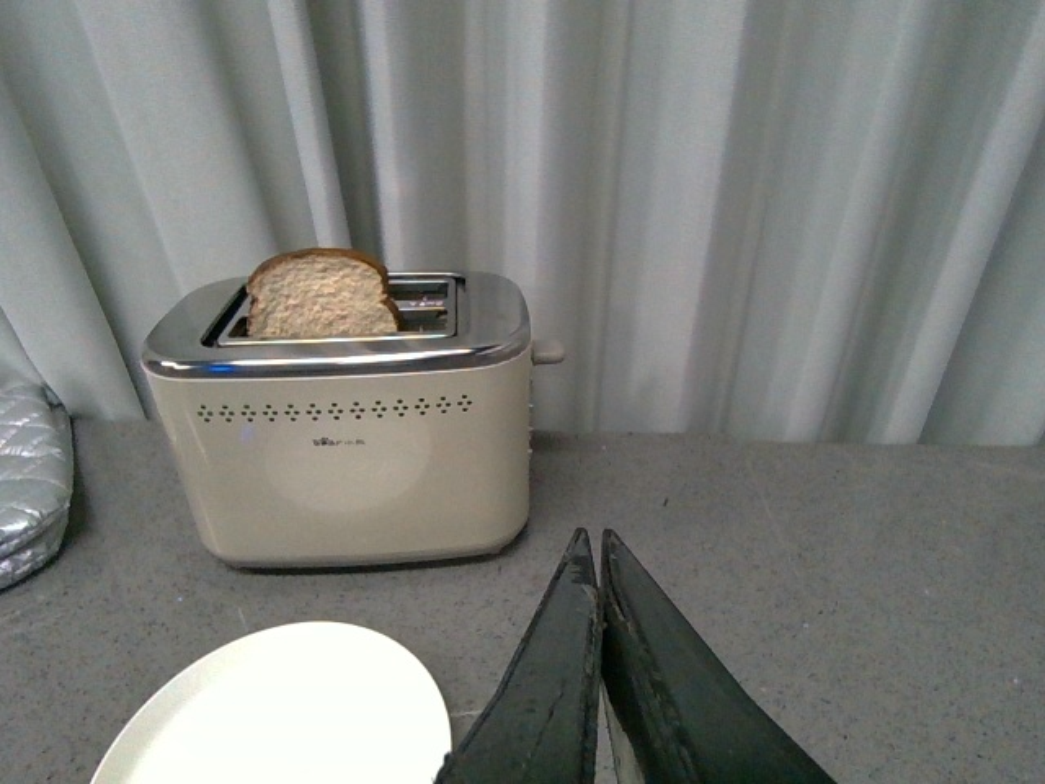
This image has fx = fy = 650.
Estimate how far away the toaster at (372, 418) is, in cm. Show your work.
Actual size: about 24.1 cm
Opposite edges: (163, 427), (530, 412)
Size in the image = sqrt((530 - 163)^2 + (427 - 412)^2) = 367 px
Distance from the camera = focal length * actual size / size in the image = 650 * 24.1 / 367 = 42.7 cm
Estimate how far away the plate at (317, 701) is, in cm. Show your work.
Actual size: about 17.3 cm
Opposite edges: (146, 703), (443, 703)
Size in the image = 443 - 146 = 297 px
Distance from the camera = focal length * actual size / size in the image = 650 * 17.3 / 297 = 37.9 cm
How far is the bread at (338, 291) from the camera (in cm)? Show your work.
Actual size: about 8.8 cm
Opposite edges: (250, 295), (387, 290)
Size in the image = sqrt((387 - 250)^2 + (295 - 290)^2) = 137 px
Distance from the camera = focal length * actual size / size in the image = 650 * 8.8 / 137 = 41.8 cm
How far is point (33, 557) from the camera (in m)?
0.481
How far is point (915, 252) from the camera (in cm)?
58.0
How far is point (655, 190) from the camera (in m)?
0.565
